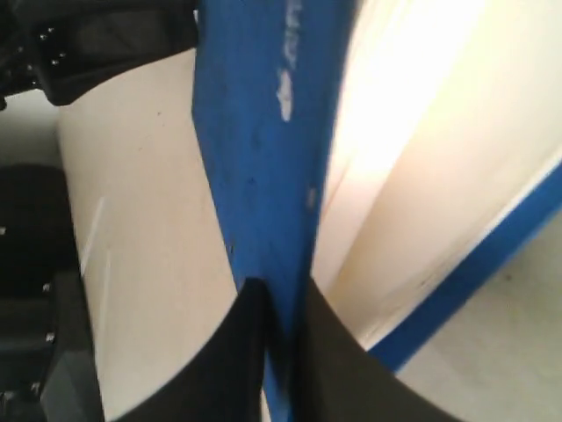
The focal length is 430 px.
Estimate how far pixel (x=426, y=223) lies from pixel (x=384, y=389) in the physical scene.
Straight line: 9.4 cm.

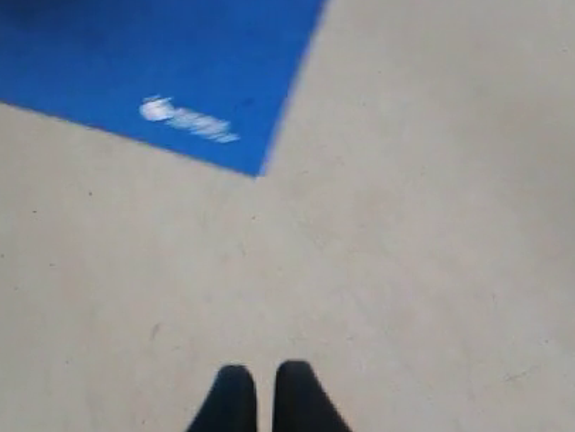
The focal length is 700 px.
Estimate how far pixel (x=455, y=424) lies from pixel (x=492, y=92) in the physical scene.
Straight line: 21.4 cm.

